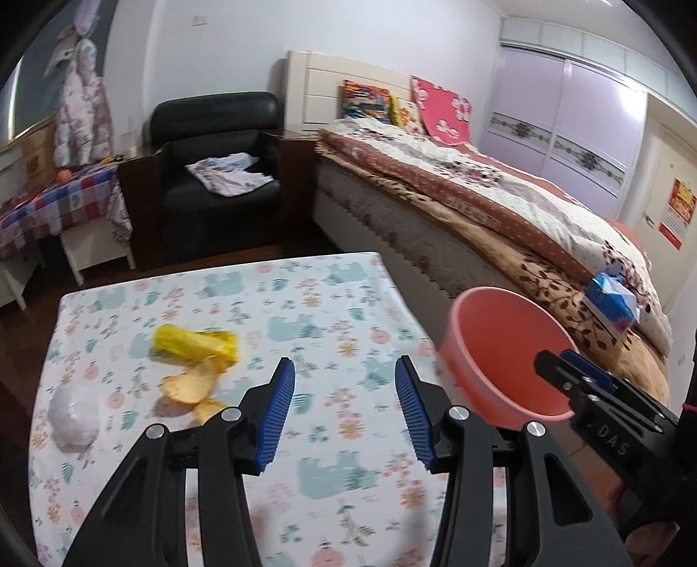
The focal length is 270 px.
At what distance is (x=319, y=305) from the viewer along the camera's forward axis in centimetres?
33.6

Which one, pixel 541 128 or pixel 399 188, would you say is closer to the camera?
pixel 399 188

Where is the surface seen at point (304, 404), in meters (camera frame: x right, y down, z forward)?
(-0.039, 0.100, 0.232)

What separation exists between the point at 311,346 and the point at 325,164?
1068mm

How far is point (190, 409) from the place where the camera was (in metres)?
0.203

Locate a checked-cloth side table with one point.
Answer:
[56, 205]

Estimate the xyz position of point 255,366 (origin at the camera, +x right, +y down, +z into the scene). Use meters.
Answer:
(-0.092, 0.071, 0.255)

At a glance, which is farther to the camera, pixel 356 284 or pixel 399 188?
pixel 399 188

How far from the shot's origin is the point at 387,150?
3.100 ft

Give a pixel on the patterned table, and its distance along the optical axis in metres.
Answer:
(305, 314), 0.319 metres

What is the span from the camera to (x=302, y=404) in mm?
232

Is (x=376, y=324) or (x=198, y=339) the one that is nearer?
(x=198, y=339)

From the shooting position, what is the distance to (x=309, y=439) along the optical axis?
8.07 inches

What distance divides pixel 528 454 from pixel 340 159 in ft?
3.885

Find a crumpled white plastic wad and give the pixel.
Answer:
(73, 415)

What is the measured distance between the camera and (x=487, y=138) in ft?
7.921

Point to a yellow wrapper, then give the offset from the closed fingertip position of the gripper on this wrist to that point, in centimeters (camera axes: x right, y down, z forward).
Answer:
(196, 342), offset (-14.8, 1.1, 10.2)

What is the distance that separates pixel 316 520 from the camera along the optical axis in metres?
0.149

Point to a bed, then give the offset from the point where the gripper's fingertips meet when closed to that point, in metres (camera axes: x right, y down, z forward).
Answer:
[500, 205], offset (0.396, -0.269, 0.451)

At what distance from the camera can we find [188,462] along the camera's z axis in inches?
2.37

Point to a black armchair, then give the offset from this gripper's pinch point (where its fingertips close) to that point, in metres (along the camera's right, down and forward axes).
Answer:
(218, 115), offset (-0.740, -1.073, 1.023)

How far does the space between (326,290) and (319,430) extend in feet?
0.627
